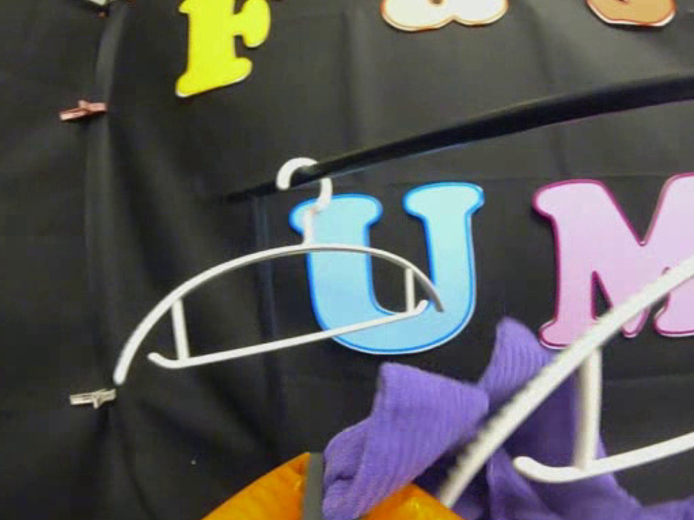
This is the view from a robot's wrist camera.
Q: Measure how far the black rail @ <549, 114> and the wall cloth @ <83, 110> are from each other. Report lengths in cm.
A: It comes to 99.9 cm.
Q: Along the viewing direction, how far away is the surface at <336, 293>? Report lengths in cm.
A: 74.5 cm or so.
Q: Depth difference? the surface at <121, 494> vs. the surface at <10, 342>. Report lengths in cm.
A: Close to 16.2 cm.
